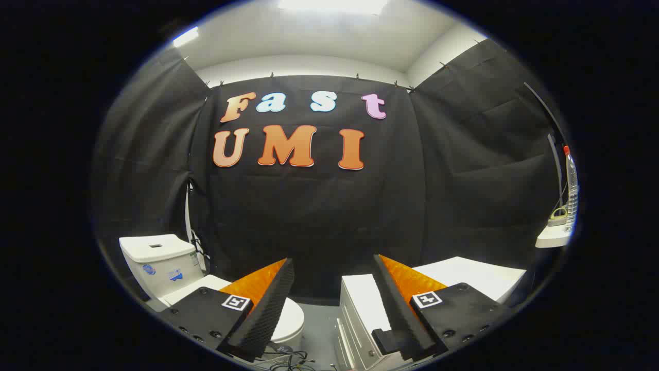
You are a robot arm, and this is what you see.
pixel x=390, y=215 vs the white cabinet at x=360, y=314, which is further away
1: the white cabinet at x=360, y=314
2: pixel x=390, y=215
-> 2: pixel x=390, y=215
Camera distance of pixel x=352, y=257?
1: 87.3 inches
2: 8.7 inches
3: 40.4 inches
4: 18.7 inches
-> 3: 40.4 inches
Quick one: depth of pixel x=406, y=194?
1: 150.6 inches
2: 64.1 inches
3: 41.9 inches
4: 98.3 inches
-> 3: 41.9 inches
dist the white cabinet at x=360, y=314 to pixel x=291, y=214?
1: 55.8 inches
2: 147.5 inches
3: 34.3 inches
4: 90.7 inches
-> 3: 34.3 inches
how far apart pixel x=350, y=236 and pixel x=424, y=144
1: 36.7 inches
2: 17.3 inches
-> 1: 36.7 inches
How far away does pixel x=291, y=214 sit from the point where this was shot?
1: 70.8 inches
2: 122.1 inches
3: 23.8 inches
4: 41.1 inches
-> 4: 41.1 inches
